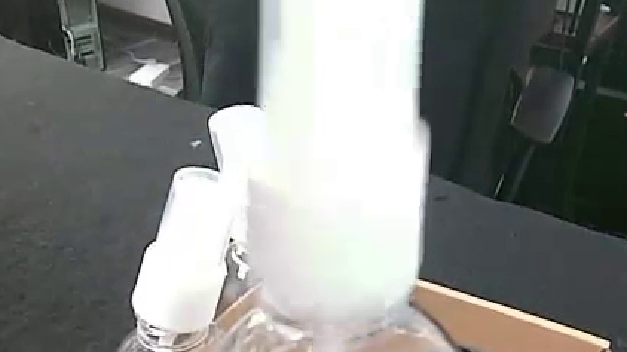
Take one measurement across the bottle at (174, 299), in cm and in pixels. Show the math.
Real size ≈ 2.4 cm
Opposite edges: (135, 287), (214, 312)
Apparent size = √((214 − 135)² + (312 − 287)²) = 83 px
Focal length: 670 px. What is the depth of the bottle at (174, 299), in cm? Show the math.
Depth = focal length × real size / apparent size = 670 × 2.4 / 83 = 19.4 cm
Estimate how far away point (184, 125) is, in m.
0.57
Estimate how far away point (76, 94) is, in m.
0.61
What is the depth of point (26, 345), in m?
0.34
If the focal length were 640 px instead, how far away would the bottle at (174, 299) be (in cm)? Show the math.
Depth = focal length × real size / apparent size = 640 × 2.4 / 83 = 18.5 cm
